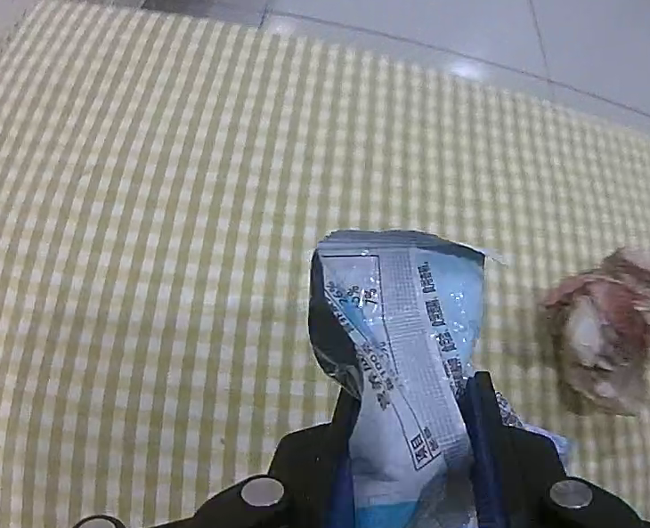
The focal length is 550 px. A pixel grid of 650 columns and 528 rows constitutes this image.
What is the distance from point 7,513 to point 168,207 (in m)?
0.145

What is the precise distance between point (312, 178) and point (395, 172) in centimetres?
4.2

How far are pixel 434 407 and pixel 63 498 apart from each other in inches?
6.11

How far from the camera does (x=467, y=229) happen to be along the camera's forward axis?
0.859ft

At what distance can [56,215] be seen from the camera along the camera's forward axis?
8.67 inches

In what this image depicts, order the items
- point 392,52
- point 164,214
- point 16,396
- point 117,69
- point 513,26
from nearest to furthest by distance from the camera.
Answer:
1. point 16,396
2. point 164,214
3. point 117,69
4. point 392,52
5. point 513,26

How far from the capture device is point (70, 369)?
0.642ft

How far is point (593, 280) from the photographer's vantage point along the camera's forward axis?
0.711 ft

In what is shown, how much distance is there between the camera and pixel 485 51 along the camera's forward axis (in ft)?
3.243

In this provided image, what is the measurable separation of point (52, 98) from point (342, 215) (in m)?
0.161

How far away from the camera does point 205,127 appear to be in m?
0.254

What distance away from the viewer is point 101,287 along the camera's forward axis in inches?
8.38

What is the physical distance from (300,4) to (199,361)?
2.932 ft

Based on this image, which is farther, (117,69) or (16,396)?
(117,69)

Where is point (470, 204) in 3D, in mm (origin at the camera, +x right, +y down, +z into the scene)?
(74, -30, 269)

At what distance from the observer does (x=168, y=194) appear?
0.236 meters

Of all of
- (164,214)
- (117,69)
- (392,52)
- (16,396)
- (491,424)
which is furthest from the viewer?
(392,52)

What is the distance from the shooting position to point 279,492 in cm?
7.9

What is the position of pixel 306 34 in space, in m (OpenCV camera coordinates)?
(-0.043, -0.403, 0.907)

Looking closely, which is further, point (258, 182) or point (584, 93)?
point (584, 93)

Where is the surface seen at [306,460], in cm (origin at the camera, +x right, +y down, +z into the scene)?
(-0.4, 3.3, 8.9)

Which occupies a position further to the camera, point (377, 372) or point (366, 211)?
point (366, 211)

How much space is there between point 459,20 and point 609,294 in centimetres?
96.1
